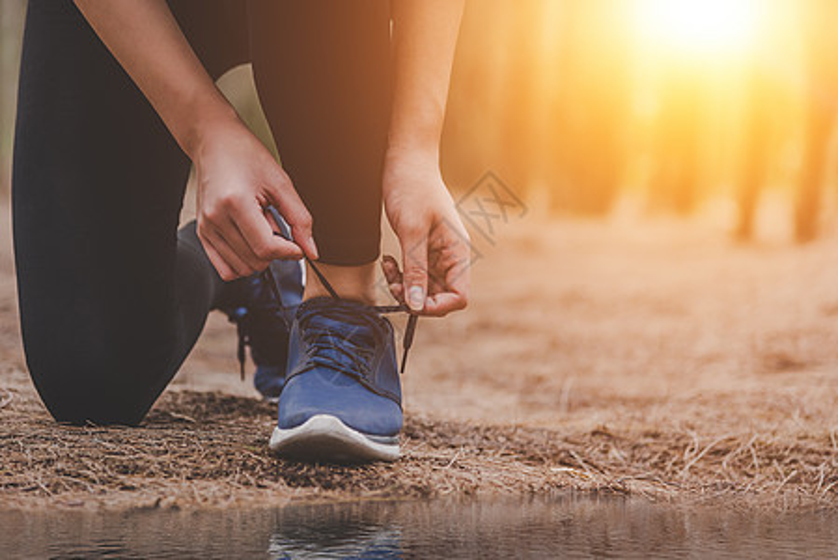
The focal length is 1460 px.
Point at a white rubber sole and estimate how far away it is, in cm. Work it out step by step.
Position in the image: (331, 443)
Edge pixels: (271, 437), (398, 448)
Size in pixels = √((398 − 271)² + (448 − 437)²) = 127 px
Actual size ≈ 9.5 cm
Distance = focal length × actual size / size in pixels = 1460 × 9.5 / 127 = 109.2 cm
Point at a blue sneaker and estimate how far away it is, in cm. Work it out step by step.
Position in the image: (340, 385)
Edge pixels: (336, 462), (342, 299)
Size in pixels = √((342 − 336)² + (462 − 299)²) = 163 px
Actual size ≈ 12.8 cm
Distance = focal length × actual size / size in pixels = 1460 × 12.8 / 163 = 114.7 cm
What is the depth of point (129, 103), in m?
1.264
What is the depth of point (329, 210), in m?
1.196
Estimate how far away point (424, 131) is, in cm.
115.9
